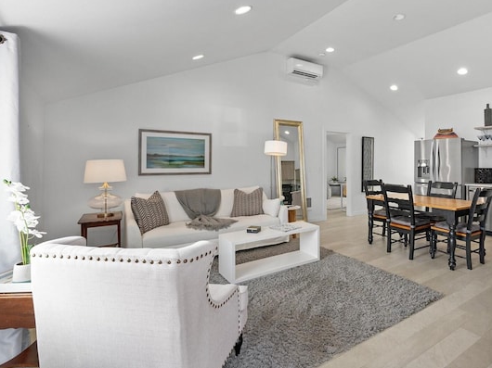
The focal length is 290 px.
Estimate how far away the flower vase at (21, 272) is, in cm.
143.4
